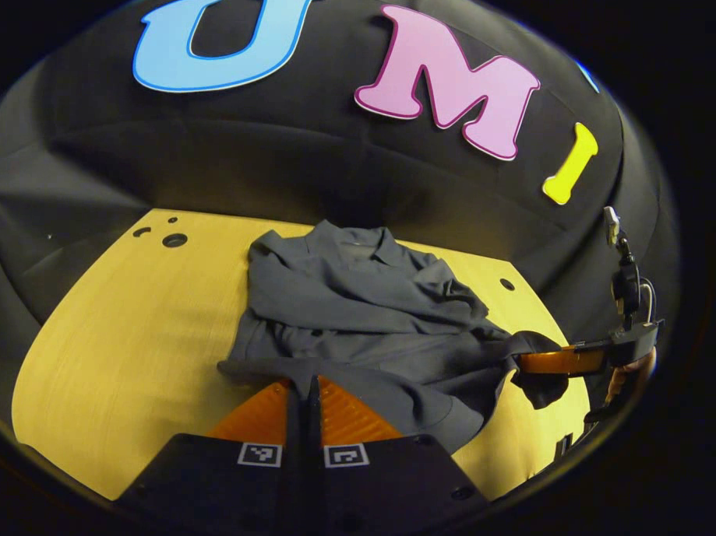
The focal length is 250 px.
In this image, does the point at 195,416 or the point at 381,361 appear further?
the point at 381,361

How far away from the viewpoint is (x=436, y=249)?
2.169 ft

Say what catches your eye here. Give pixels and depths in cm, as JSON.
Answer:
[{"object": "yellow table", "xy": [120, 348], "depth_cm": 19.2}, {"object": "dark grey collared garment", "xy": [353, 310], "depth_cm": 33.4}]

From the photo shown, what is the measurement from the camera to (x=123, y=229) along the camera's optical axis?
0.42 metres

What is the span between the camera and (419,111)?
13.32 inches

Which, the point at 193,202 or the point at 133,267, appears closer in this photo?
the point at 133,267

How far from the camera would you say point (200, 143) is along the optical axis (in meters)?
0.33

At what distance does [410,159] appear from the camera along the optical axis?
1.387 feet

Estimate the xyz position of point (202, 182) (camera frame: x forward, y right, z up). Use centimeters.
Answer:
(40.3, -30.4, 20.2)

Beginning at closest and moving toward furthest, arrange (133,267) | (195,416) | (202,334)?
(195,416) → (202,334) → (133,267)

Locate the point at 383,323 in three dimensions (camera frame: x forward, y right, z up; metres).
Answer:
(0.331, 0.037, -0.084)

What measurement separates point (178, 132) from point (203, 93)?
3.94 inches

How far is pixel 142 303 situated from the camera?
0.26 metres

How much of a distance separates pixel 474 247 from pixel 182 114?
0.78 meters

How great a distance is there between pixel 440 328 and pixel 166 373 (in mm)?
383

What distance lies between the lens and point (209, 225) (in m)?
0.46

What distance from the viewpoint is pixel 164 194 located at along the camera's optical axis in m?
0.41

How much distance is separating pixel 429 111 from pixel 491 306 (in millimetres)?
478
